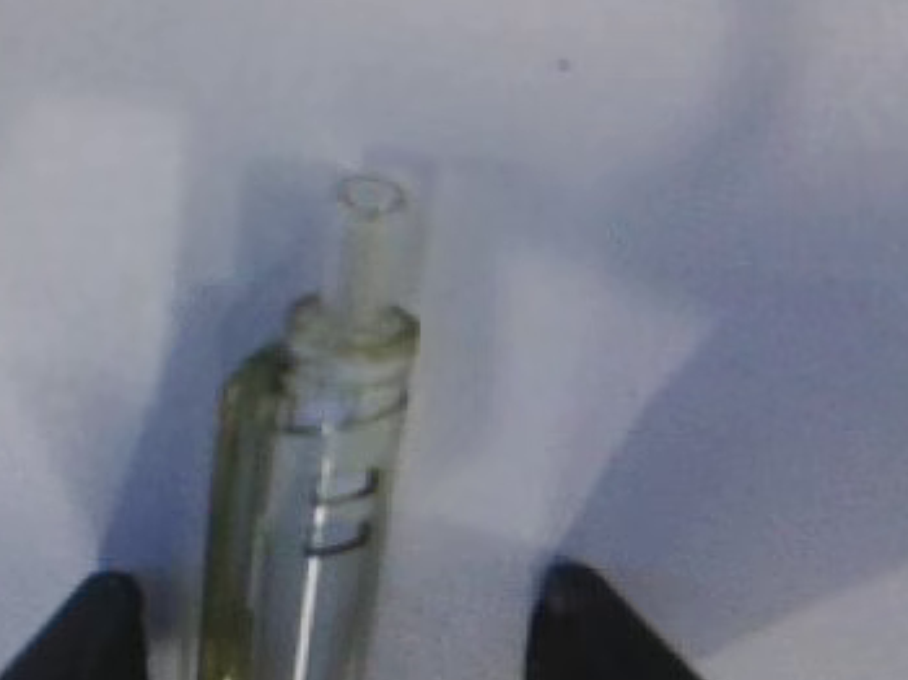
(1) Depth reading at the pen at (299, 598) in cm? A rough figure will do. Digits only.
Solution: 11
